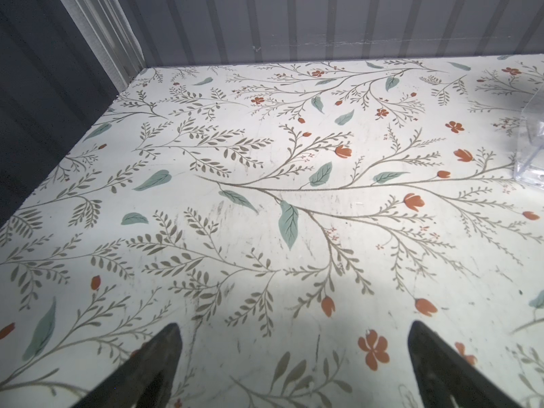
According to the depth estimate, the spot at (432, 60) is 284 mm from the camera.
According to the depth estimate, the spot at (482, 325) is 116 mm from the camera.
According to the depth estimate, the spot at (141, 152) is 240 mm from the camera.
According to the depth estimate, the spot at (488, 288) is 126 mm from the camera.
